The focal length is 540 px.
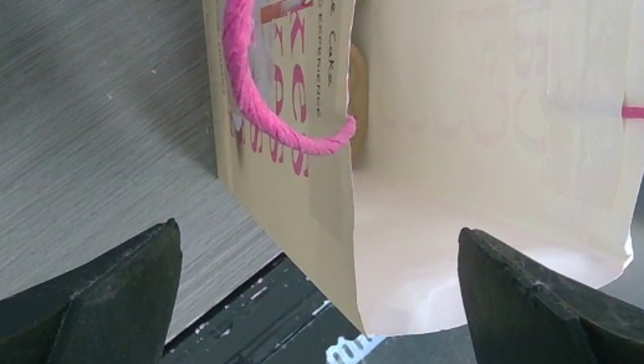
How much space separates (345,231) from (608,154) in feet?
0.395

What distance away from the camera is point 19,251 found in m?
0.366

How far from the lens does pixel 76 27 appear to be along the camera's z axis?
1.162ft

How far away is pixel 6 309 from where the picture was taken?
86 millimetres

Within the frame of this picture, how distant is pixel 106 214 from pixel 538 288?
0.346 m

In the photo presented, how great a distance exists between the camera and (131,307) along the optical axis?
0.365 feet

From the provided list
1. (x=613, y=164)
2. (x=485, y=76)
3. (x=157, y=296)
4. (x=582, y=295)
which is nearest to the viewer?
(x=582, y=295)

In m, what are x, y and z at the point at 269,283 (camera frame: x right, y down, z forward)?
(-0.043, 0.083, 0.443)

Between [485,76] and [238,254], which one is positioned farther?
[238,254]

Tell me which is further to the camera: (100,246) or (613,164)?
(100,246)

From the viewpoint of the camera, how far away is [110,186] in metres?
0.381

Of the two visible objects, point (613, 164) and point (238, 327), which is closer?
point (613, 164)

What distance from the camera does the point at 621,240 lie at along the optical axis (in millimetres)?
210

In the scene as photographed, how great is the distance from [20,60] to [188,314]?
21.7cm

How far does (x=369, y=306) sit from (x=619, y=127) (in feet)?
0.404

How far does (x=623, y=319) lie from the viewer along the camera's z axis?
3.16 inches

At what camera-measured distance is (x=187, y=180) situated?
40.2 centimetres

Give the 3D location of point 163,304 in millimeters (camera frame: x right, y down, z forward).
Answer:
(-40, 31, 135)

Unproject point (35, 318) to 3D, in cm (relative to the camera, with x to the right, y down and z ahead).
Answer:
(-4.3, 2.0, 8.1)

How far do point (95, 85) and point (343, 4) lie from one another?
27.0 centimetres

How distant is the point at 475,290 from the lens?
0.131 m

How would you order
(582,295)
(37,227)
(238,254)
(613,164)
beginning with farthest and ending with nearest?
(238,254) → (37,227) → (613,164) → (582,295)

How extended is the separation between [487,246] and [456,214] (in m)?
0.166
